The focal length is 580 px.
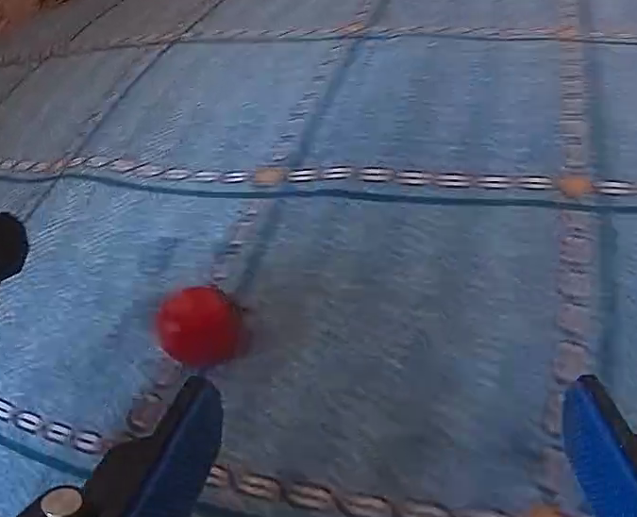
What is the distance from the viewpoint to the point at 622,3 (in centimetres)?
29.9

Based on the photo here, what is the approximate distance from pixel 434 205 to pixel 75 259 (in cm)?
15.3

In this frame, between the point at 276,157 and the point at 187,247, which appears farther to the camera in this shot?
the point at 276,157

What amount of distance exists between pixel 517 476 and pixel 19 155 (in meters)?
0.310

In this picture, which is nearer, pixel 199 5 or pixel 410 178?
pixel 410 178

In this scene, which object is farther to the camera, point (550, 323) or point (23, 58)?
point (23, 58)

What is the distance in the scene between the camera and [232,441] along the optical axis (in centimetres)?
17.0

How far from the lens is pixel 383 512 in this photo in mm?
146

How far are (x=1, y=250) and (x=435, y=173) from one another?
0.162 metres

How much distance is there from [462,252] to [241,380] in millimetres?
87

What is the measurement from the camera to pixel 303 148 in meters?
0.256

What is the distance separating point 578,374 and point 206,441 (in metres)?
0.110

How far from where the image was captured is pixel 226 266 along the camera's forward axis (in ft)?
0.721

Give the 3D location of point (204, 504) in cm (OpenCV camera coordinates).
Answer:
(-3.5, 7.1, 15.7)

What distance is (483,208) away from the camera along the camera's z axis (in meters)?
0.209

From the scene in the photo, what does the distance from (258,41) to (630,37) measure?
220 millimetres

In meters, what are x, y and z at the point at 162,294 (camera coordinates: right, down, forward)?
(-0.060, 0.014, 0.218)

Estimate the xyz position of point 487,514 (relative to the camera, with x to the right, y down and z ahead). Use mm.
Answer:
(43, 68, 138)

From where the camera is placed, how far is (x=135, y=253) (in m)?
0.236

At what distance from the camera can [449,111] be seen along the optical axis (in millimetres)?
250

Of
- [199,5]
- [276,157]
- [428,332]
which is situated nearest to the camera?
[428,332]

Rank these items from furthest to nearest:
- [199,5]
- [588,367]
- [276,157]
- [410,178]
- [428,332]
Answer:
[199,5] > [276,157] > [410,178] > [428,332] > [588,367]

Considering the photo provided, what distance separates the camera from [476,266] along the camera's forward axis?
0.193 meters
